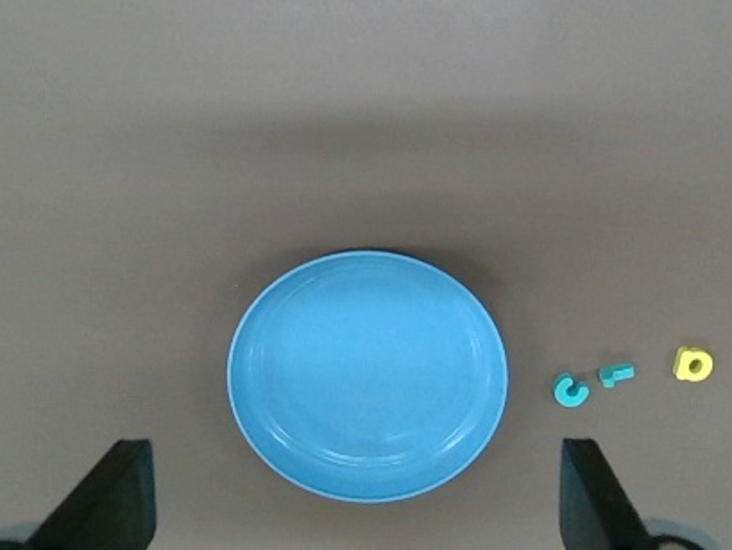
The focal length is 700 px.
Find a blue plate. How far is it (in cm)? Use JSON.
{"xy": [367, 371], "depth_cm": 51.0}
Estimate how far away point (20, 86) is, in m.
0.460
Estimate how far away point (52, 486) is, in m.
0.538
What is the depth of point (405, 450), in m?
0.521
